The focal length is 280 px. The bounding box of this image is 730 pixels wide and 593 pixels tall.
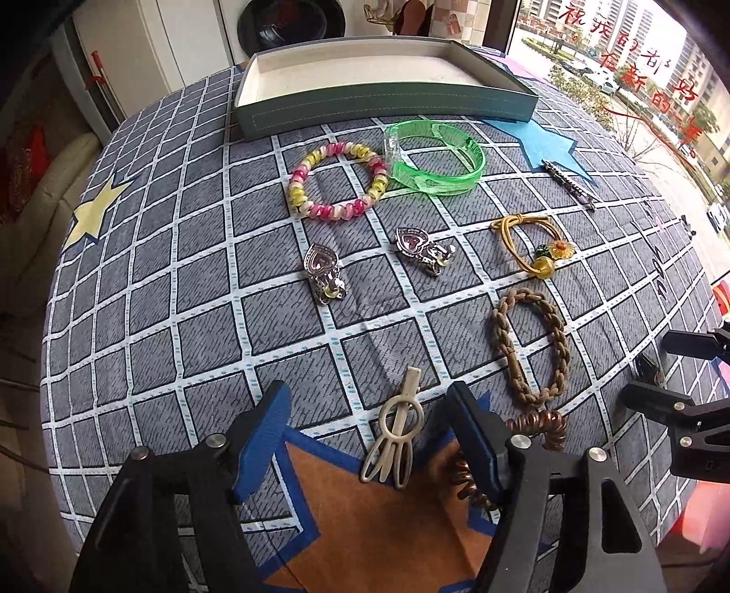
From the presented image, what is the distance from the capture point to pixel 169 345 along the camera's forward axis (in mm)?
127

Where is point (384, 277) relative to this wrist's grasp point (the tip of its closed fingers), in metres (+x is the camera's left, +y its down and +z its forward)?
(-0.009, -0.052, 0.010)

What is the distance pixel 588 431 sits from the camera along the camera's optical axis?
0.11 metres

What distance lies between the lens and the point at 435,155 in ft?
0.59

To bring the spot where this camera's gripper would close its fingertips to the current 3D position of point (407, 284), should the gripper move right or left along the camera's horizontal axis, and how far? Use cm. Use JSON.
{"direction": "right", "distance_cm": 2.0}

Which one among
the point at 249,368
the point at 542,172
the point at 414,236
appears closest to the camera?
the point at 249,368

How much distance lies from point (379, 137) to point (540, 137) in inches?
6.70

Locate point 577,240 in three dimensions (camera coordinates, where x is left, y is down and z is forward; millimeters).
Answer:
(-150, -51, 156)

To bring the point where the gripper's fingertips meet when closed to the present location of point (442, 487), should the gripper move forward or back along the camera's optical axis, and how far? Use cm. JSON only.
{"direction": "back", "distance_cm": 2.6}

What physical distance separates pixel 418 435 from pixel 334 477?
1.63 inches

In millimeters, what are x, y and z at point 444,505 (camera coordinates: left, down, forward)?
(-34, 86, 101)

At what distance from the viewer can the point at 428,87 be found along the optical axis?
6.91 inches

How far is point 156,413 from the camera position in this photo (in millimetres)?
113

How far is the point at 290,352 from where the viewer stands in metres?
0.13

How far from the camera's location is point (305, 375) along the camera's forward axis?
0.403 ft

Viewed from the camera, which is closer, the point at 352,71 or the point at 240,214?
the point at 240,214

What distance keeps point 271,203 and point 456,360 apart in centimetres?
14.3

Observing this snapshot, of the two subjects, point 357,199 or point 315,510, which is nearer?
point 315,510

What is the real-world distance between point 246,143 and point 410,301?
0.631 feet

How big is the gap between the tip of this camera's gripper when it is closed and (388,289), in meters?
0.05

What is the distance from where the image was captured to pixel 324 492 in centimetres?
10.4

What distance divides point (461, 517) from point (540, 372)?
3.20 inches

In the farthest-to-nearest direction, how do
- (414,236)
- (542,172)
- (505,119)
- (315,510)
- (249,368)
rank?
(505,119) > (542,172) > (414,236) > (249,368) > (315,510)

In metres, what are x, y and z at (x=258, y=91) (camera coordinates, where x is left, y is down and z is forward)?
(0.125, -0.252, 0.230)

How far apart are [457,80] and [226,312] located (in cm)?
34.5

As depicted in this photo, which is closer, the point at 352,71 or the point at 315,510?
the point at 315,510

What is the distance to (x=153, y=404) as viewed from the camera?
0.11 metres
